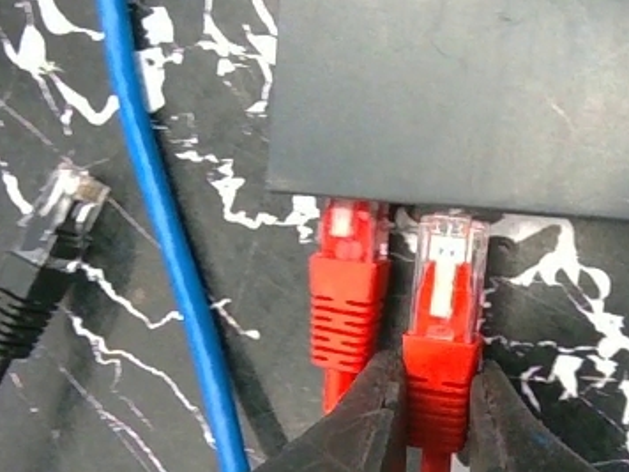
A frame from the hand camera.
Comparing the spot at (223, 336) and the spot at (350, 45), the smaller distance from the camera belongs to the spot at (350, 45).
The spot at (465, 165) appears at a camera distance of 0.124 m.
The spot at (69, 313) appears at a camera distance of 0.190 m.
